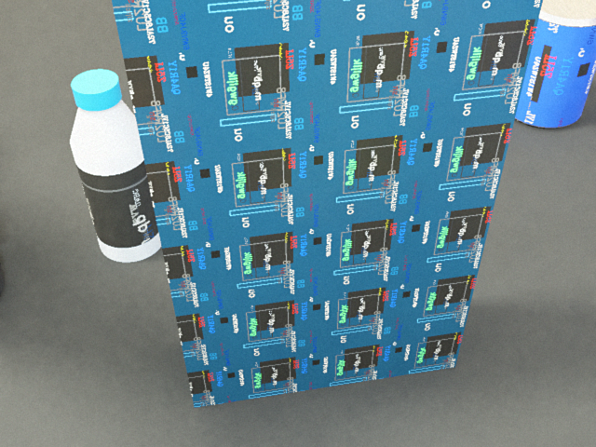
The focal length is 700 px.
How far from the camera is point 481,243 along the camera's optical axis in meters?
0.38

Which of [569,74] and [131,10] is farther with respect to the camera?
[569,74]

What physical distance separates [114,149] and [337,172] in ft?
0.65

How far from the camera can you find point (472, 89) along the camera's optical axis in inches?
12.31

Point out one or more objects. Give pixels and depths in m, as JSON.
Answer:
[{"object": "bottle", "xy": [113, 169], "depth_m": 0.476}]

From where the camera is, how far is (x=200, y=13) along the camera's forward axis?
267 millimetres

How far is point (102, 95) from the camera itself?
449 mm

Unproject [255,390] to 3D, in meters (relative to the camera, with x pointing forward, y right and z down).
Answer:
(0.441, -0.027, 0.105)

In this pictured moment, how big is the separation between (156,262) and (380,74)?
292mm

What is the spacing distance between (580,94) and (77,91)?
436mm

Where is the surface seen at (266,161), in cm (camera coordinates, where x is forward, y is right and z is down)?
(32.0, -1.4, -2.8)

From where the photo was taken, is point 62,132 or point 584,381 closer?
point 584,381

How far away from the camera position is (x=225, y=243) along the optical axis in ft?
1.15

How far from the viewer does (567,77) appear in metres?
0.61

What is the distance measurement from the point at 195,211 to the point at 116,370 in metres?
0.18

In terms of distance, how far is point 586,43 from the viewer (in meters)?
0.59

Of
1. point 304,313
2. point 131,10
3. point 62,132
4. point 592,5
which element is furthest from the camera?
point 62,132

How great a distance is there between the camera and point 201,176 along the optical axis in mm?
319
